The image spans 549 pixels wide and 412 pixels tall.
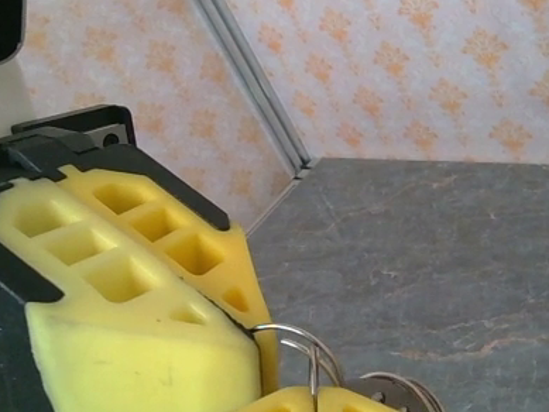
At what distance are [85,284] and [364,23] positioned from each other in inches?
27.28

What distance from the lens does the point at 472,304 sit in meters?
0.552

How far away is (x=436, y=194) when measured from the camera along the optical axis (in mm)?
725

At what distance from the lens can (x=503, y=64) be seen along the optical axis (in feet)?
2.053

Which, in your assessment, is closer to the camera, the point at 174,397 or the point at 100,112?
the point at 174,397

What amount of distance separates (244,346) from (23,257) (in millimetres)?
44

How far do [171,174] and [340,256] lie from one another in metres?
0.598

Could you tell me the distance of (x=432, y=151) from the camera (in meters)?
0.798

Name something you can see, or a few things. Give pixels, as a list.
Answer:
- thin grey metal wire keyring (312, 356)

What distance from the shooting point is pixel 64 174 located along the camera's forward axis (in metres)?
0.129

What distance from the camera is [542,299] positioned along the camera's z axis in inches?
20.18

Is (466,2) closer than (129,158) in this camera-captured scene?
No

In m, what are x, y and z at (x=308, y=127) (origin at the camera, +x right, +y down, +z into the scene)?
(0.061, -0.137, 0.967)

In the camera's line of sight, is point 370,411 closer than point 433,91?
Yes

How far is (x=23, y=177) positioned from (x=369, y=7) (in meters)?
0.654

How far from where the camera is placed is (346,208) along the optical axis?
807 mm

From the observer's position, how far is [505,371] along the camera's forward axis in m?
0.473

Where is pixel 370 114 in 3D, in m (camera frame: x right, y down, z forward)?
(0.148, -0.140, 0.838)
